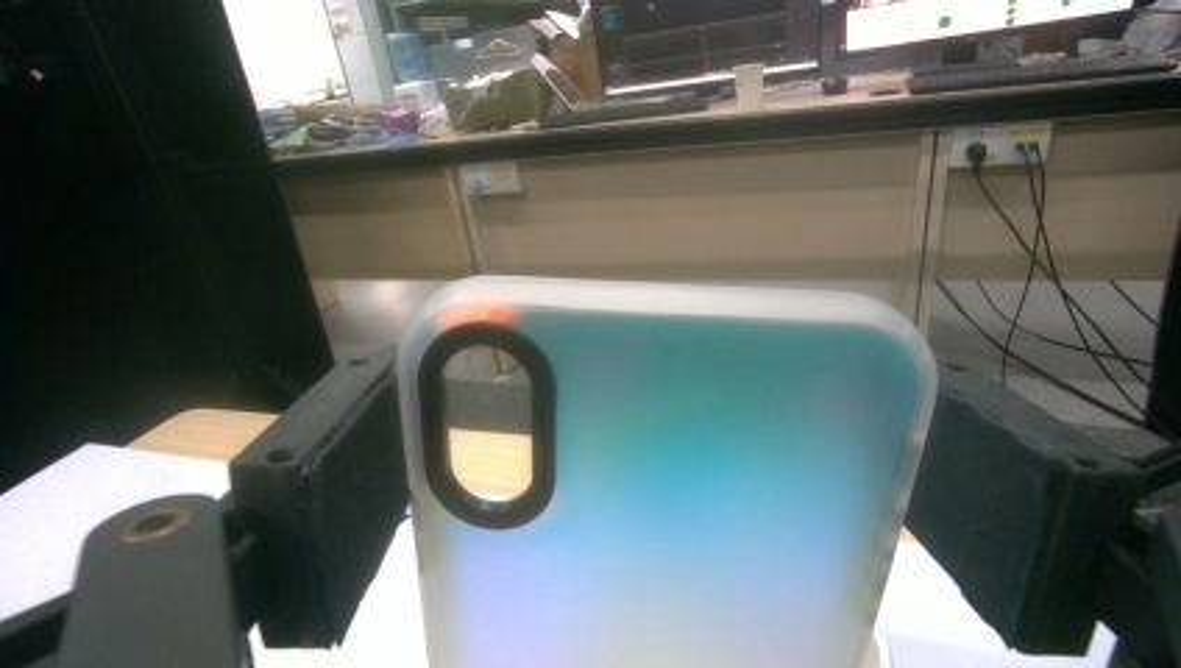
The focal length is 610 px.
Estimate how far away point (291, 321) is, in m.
1.434
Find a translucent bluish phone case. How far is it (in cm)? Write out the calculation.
Location: (669, 488)
Opposite edges: (408, 471), (914, 471)
Span in the image = 914 − 408 = 506 px
Physical span ≈ 6.8 cm
Depth = focal length × physical span ÷ span in the image = 610 × 6.8 ÷ 506 = 8.2 cm
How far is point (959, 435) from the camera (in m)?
0.084
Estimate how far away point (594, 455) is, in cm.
7.9
